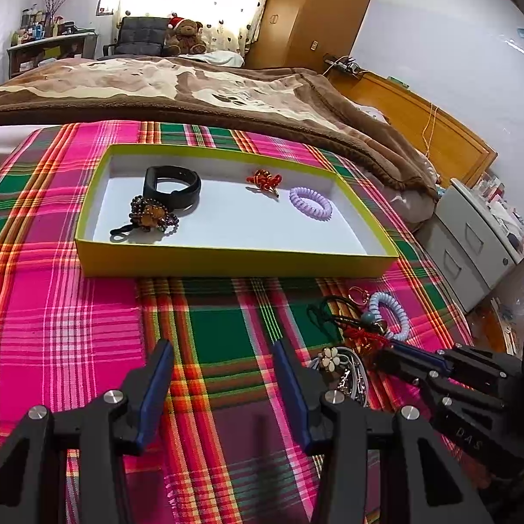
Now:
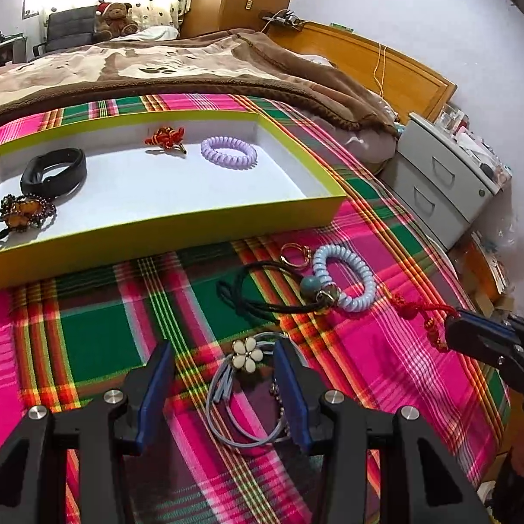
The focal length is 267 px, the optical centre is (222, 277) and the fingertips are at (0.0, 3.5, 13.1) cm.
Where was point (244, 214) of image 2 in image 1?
[325, 260]
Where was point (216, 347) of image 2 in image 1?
[306, 351]
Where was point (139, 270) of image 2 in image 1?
[251, 286]
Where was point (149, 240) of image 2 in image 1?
[258, 266]
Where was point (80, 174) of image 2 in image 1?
[197, 194]
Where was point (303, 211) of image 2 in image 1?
[365, 264]
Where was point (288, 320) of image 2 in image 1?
[351, 341]
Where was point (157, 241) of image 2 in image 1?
[264, 268]
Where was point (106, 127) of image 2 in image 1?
[213, 157]
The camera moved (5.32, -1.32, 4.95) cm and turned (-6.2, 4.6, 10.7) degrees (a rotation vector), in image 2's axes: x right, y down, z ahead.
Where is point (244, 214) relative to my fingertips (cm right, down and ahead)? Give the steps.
In image 1: (325, 260)
Lens distortion: too large to triangulate
Depth by eye: about 15.3 cm
Right of the camera = (x - centre x) * depth / focal length = (244 - 222) * 15.3 / 267 = 1.3 cm
Down from the camera = (y - centre y) * depth / focal length = (214 - 277) * 15.3 / 267 = -3.6 cm
From the fingertips = (right, down, depth) - fingertips = (1.3, -3.6, 15.3) - (0.0, 3.5, 13.1) = (1.3, -7.1, 2.2) cm
If I closed now, would that point be between the fingertips? no
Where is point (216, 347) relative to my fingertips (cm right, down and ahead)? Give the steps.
In image 1: (306, 351)
Lens distortion: too large to triangulate
Depth by eye: about 13.2 cm
Right of the camera = (x - centre x) * depth / focal length = (216 - 222) * 13.2 / 267 = -0.3 cm
Down from the camera = (y - centre y) * depth / focal length = (347 - 277) * 13.2 / 267 = 3.5 cm
From the fingertips = (right, down, depth) - fingertips = (-0.3, 3.5, 13.2) - (0.0, 3.5, 13.1) = (-0.3, 0.0, 0.1) cm
If I closed now, would that point be between the fingertips? yes
